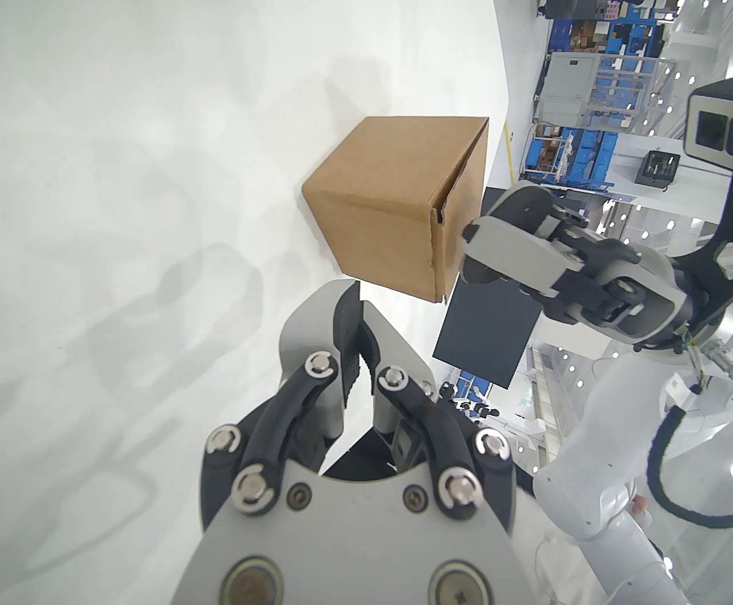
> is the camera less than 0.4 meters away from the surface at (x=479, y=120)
yes
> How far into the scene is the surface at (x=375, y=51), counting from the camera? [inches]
6.9 inches
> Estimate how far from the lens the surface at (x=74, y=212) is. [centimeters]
8.4 centimeters
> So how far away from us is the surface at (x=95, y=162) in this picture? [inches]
3.3 inches
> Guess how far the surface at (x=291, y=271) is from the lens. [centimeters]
17.9 centimeters
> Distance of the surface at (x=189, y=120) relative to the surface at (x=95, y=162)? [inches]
1.5 inches
